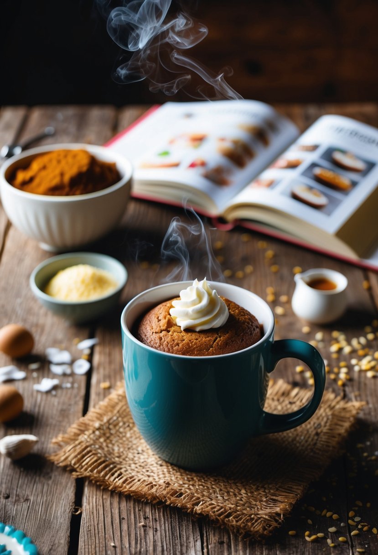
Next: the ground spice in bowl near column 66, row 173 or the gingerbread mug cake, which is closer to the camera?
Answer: the gingerbread mug cake
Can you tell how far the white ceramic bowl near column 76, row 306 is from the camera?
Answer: approx. 27.8 in
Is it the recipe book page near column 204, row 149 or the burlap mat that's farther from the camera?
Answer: the recipe book page
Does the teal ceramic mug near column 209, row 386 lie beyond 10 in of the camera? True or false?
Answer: true
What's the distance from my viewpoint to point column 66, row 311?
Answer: approx. 28.0 in
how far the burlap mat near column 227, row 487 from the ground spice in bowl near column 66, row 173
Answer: approx. 13.7 in
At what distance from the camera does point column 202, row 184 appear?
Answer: approx. 34.1 in
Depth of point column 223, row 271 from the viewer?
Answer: approx. 31.6 in
